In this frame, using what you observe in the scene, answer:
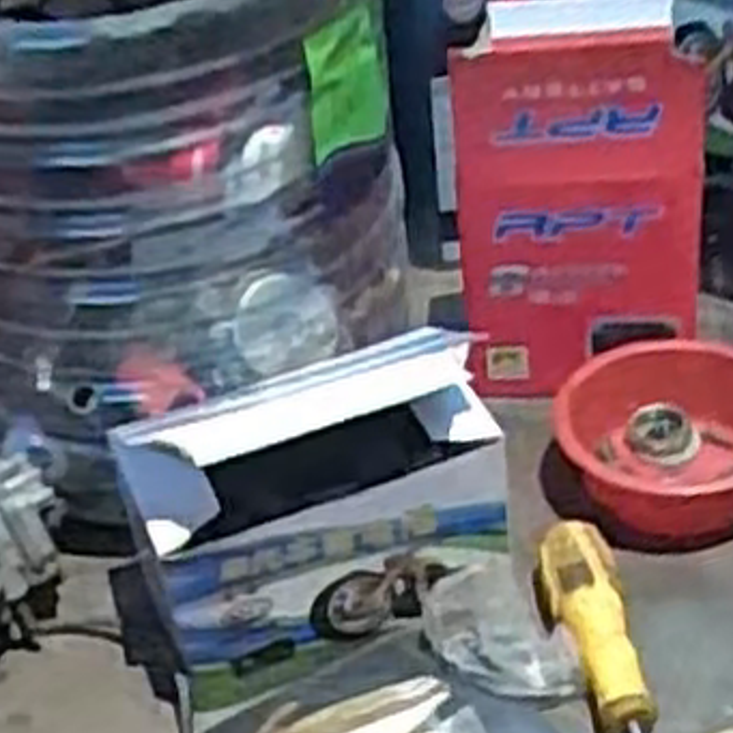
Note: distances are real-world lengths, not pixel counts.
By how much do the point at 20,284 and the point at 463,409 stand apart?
207 mm

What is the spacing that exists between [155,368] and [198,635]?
0.406 ft

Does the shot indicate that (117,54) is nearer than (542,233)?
Yes

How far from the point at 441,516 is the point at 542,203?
19.2cm

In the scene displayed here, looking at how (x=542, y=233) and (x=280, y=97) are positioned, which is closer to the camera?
(x=280, y=97)

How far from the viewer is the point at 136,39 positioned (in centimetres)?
61.6

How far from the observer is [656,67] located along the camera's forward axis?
0.72 metres

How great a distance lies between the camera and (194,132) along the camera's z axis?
0.65 metres

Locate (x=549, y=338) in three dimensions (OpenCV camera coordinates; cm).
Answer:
(9.9, -1.5, 82.3)

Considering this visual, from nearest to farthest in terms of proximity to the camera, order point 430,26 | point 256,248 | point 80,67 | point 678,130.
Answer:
point 80,67 < point 256,248 < point 678,130 < point 430,26

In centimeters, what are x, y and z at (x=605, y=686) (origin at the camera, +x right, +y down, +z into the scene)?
(10.1, 13.6, 64.2)

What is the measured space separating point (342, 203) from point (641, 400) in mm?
192

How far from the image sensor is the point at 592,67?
71.4 cm

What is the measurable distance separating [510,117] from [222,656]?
28.8cm

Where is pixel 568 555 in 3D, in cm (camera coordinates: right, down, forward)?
(9.4, 8.8, 70.8)

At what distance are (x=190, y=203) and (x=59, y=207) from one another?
5.6 centimetres

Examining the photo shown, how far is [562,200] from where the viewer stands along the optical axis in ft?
2.55

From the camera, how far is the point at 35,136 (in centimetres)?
63.6

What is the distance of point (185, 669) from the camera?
67.3cm

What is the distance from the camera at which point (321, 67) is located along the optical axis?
665 millimetres

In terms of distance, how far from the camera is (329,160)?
0.70m

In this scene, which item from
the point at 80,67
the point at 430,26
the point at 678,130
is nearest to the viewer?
the point at 80,67

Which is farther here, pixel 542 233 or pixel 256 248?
pixel 542 233
